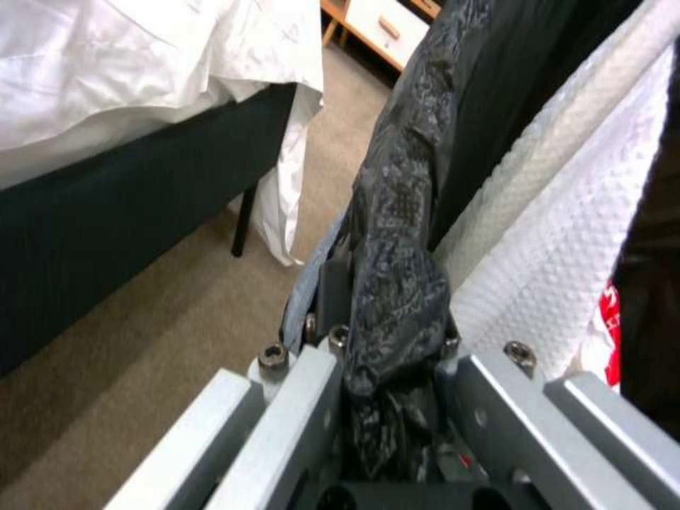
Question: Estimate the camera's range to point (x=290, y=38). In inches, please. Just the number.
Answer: 19.5

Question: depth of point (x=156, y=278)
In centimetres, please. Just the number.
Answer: 68.9

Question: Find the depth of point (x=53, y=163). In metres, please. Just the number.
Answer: 0.299

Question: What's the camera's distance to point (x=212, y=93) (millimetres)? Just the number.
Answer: 441

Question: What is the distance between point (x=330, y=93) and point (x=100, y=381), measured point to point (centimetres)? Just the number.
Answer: 130.4

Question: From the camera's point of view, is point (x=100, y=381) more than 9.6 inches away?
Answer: Yes.

